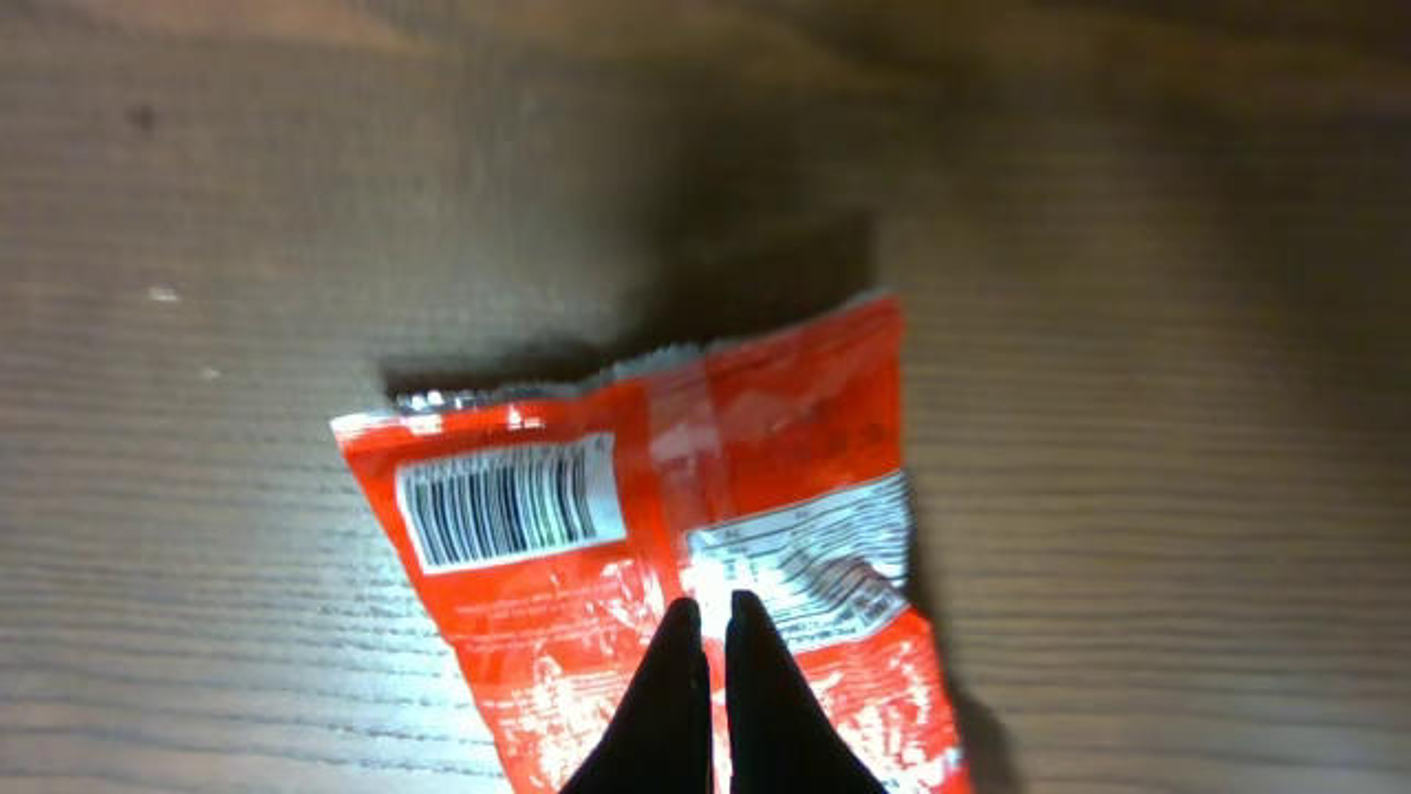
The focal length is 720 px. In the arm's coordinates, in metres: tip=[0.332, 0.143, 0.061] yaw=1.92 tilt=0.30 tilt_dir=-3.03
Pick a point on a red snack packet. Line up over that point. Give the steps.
Red snack packet: at (644, 486)
Where the gripper would land: (685, 563)
Error right in the picture ≈ -0.007 m
Error up in the picture ≈ 0.014 m
Picture right, in the arm's axes = (cos(yaw), sin(yaw)) = (cos(1.92), sin(1.92)) = (-0.342, 0.940)
Picture up, in the arm's axes = (-sin(yaw), cos(yaw)) = (-0.940, -0.342)
Move = error right × picture right + error up × picture up = -0.007 × (-0.342, 0.940) + 0.014 × (-0.940, -0.342) = (-0.011, -0.011) m
New position = tip + move = (0.332, 0.143) + (-0.011, -0.011) = (0.321, 0.132) m
Length of the move = √((-0.011)² + (-0.011)²) = 0.016 m
Already lined up (within 0.02 m)? 0.016 < 0.02, so yes
